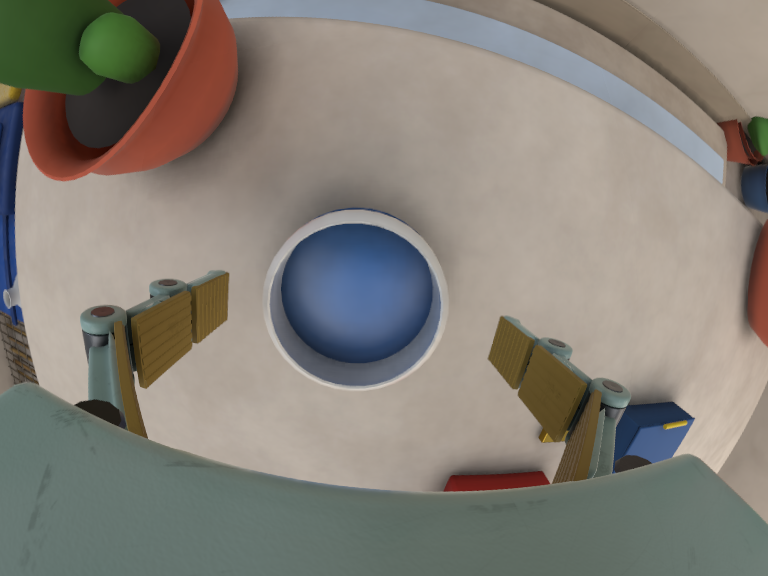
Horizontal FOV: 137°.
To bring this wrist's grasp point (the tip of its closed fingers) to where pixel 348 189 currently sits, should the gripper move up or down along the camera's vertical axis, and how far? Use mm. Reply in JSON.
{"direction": "up", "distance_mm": 111}

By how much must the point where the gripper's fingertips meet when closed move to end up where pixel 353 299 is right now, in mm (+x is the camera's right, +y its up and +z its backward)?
(-12, 10, -60)

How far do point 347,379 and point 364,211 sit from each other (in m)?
0.131

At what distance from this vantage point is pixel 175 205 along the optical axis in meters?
0.282

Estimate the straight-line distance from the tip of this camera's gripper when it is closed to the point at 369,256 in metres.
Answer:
0.068

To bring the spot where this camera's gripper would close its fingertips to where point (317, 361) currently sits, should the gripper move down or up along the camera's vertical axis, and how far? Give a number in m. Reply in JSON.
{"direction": "down", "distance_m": 0.041}

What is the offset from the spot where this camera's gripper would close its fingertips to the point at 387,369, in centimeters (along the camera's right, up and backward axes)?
(1.6, -4.7, -5.8)

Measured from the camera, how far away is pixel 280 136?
0.896 feet

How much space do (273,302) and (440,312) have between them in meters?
0.125

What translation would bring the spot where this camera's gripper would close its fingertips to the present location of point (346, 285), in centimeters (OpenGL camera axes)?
(-1.7, 2.1, -5.7)

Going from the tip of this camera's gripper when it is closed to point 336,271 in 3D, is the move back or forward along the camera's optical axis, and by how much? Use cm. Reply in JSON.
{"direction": "forward", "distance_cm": 5.4}

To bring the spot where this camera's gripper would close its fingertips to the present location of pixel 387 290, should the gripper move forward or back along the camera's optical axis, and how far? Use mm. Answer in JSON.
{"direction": "forward", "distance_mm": 60}

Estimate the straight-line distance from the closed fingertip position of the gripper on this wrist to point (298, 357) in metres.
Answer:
0.078

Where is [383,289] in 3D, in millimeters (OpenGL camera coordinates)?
(0, -1, -258)

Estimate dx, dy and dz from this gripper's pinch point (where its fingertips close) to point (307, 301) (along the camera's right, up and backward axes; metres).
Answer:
(-0.050, 0.008, -0.059)

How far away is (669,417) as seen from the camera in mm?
344

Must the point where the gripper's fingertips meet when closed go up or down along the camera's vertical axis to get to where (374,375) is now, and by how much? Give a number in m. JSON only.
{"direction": "down", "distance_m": 0.052}

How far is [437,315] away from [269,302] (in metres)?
0.125

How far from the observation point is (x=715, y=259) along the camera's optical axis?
33.3cm

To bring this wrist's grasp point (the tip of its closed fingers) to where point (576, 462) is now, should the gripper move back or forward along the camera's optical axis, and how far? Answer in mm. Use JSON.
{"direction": "back", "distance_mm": 130}
